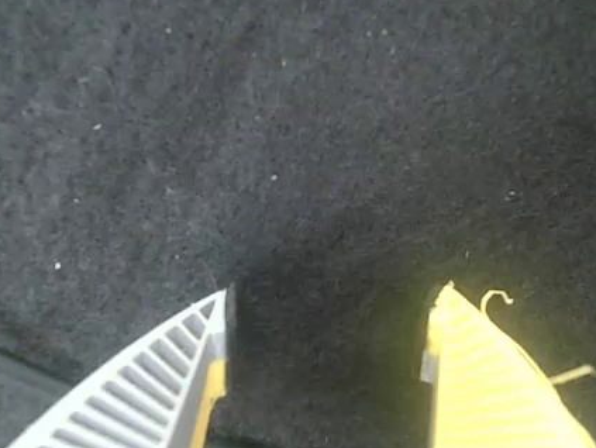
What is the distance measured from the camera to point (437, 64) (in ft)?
0.375

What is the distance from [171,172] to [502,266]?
0.066 meters

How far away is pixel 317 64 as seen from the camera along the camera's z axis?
0.113 m

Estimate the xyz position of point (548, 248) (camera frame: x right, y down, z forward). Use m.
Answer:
(0.049, 0.005, 0.125)

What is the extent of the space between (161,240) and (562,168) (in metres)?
0.077

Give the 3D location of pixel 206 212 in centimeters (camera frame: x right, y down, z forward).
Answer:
(-1.7, -0.2, 11.9)

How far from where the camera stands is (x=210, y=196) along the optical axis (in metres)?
0.118

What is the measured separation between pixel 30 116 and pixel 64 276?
0.099ft

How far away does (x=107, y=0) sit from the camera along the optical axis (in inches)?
4.26

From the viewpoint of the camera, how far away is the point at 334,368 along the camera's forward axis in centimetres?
13.0

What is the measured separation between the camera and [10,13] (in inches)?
4.25

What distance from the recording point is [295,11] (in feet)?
0.362

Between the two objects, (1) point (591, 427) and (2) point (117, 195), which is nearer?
(2) point (117, 195)

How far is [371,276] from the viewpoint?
0.409 ft

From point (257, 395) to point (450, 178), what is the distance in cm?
5.8
